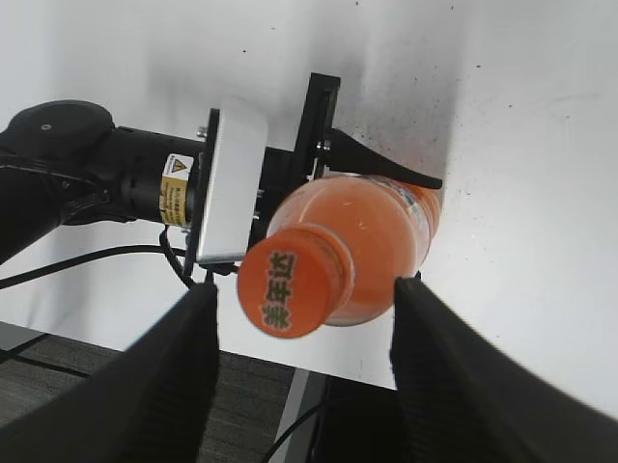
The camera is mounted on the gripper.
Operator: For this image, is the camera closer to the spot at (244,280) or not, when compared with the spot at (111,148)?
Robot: yes
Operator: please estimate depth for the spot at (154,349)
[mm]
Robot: about 85 mm
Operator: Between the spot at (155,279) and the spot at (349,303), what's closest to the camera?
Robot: the spot at (349,303)
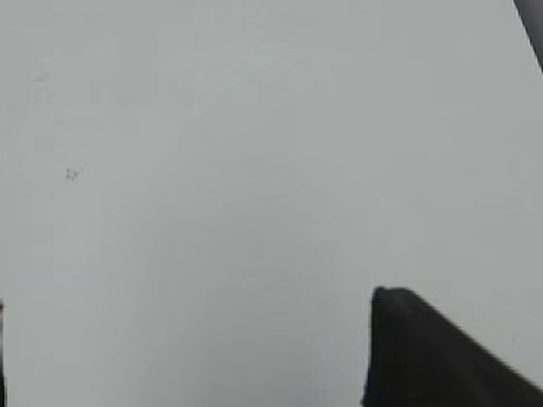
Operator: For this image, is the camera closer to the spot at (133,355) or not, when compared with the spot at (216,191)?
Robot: yes
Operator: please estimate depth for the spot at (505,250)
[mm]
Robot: about 412 mm
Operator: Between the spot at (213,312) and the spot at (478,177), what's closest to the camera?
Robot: the spot at (213,312)
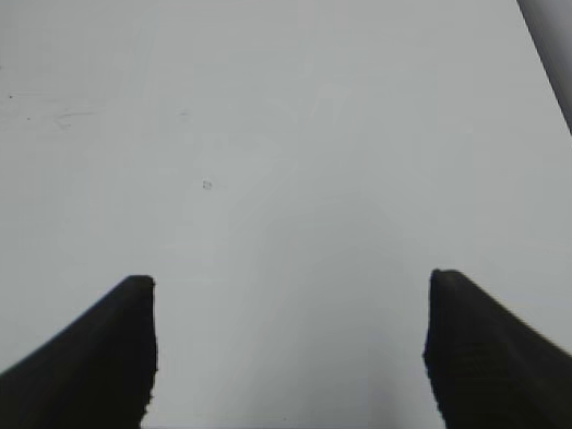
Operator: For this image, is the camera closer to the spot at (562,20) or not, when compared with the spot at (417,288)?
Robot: no
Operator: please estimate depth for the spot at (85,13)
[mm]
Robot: about 540 mm
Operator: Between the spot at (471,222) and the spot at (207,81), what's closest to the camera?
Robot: the spot at (471,222)
